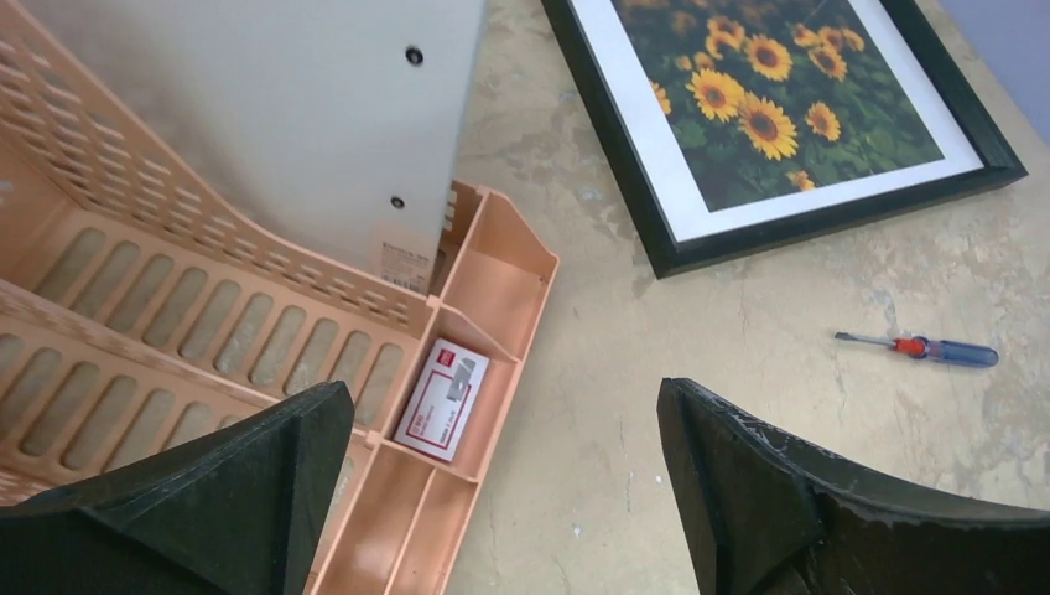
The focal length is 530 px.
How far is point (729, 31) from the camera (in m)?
0.549
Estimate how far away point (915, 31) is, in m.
0.606
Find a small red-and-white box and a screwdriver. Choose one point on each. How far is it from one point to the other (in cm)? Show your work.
Small red-and-white box: at (442, 399), depth ≈ 33.0 cm
Screwdriver: at (950, 352), depth ≈ 45.9 cm
Offset in the image plane ≈ 42.0 cm
Depth offset = 45.9 - 33.0 = 12.9 cm
Total distance = √(offset in the image plane² + depth offset²) = √(42.0² + 12.9²) = 43.9 cm
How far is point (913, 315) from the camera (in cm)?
48.6
